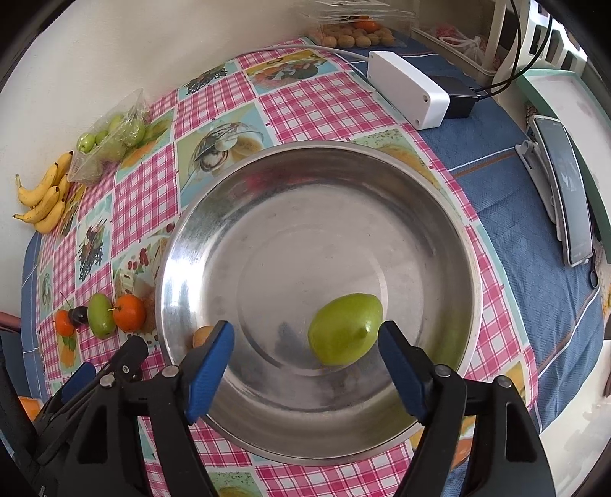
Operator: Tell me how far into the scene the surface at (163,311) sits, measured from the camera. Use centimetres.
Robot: 15.5
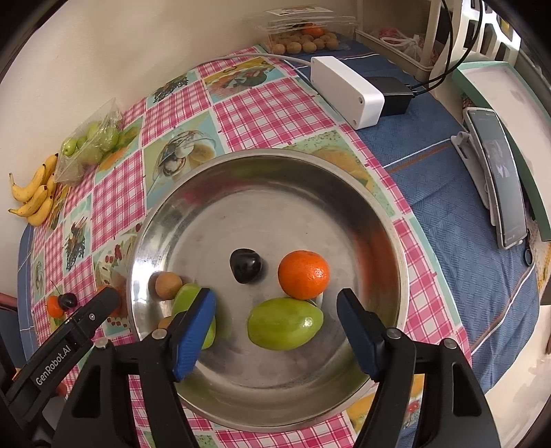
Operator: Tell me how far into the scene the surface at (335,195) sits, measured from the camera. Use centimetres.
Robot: 16.4
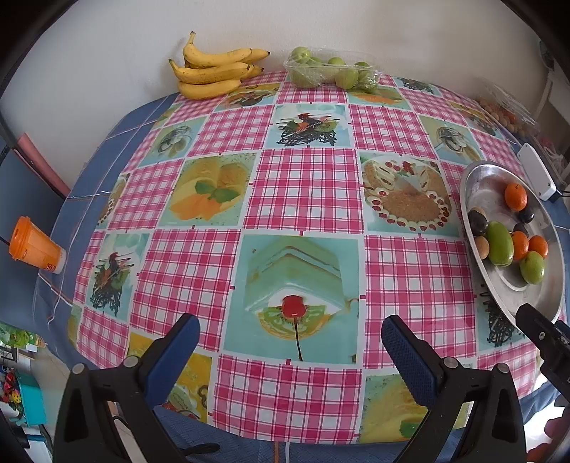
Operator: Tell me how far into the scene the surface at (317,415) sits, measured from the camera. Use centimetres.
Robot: 13.8
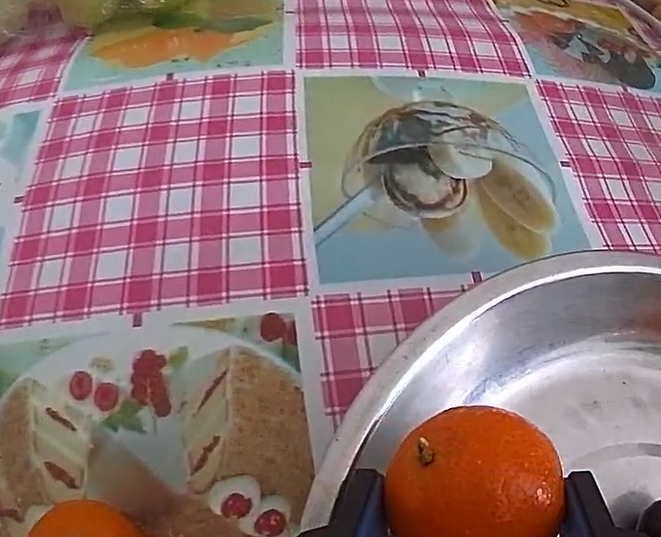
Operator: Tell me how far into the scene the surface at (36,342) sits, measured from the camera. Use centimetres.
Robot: 17.5
